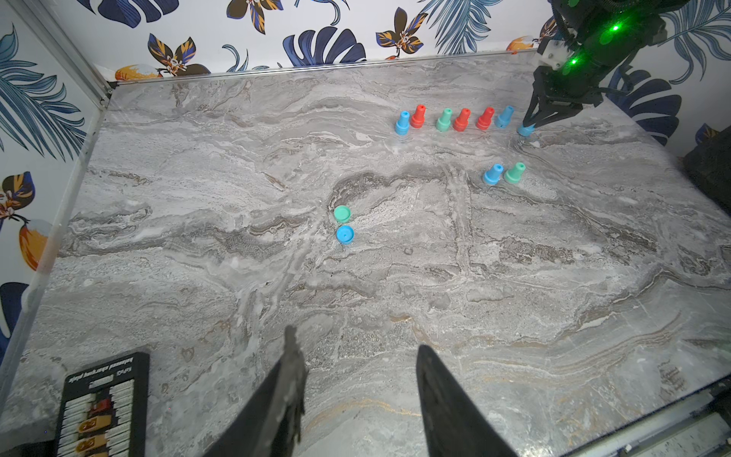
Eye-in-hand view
Compared with the fingertips, the loose blue stamp at <492, 174> sits off to the side by 23.0cm right.
To grasp the blue cap at <345, 235>, the jaws have to slide left.
The gripper's remaining advance to be level with the blue cap at <345, 235> is 26.6cm.
